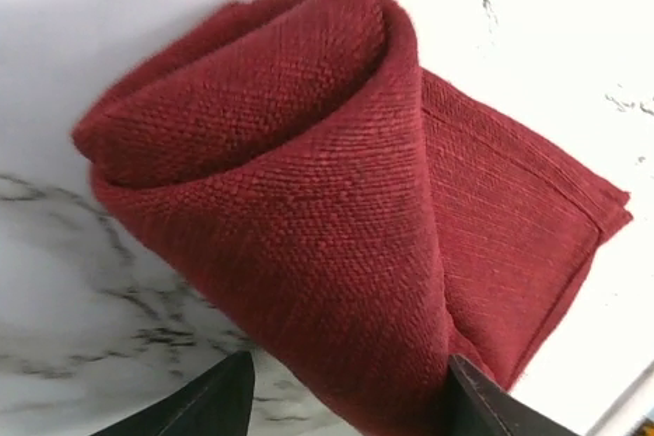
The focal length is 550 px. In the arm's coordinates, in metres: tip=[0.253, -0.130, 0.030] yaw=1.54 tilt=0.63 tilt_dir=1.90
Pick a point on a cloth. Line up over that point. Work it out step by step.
Cloth: pixel (383, 227)
Where the gripper would land: (345, 367)
Offset right in the picture ≈ -0.001 m
Offset up in the picture ≈ 0.053 m
Picture right, in the arm's axes = (cos(yaw), sin(yaw)) = (cos(1.54), sin(1.54)) = (0.031, 1.000)
Picture up, in the arm's axes = (-sin(yaw), cos(yaw)) = (-1.000, 0.031)
Move = offset right × picture right + offset up × picture up = -0.001 × (0.031, 1.000) + 0.053 × (-1.000, 0.031) = (-0.053, 0.001) m
New position = tip + move = (0.253, -0.130) + (-0.053, 0.001) = (0.200, -0.129) m
Length of the move = √((-0.053)² + 0.001²) = 0.053 m
Already lined up (within 0.02 m)? 0.053 ≥ 0.02, so no
